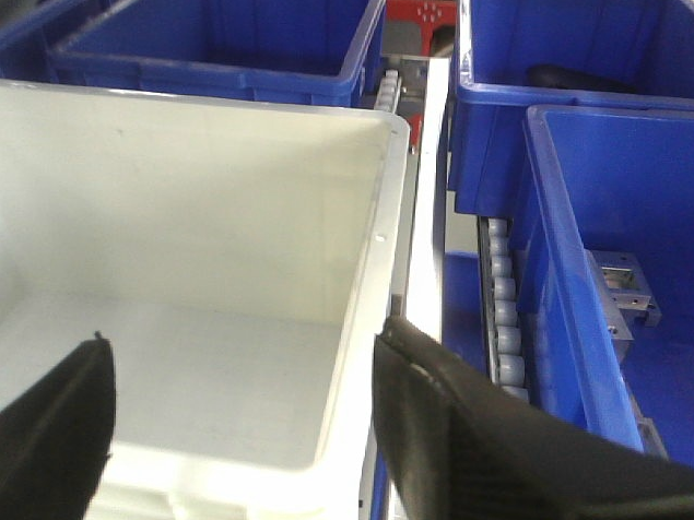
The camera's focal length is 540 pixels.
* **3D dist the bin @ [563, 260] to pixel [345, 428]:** 220 millimeters.
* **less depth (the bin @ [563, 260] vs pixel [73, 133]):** The bin @ [563, 260].
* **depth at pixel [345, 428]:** 211 millimeters.
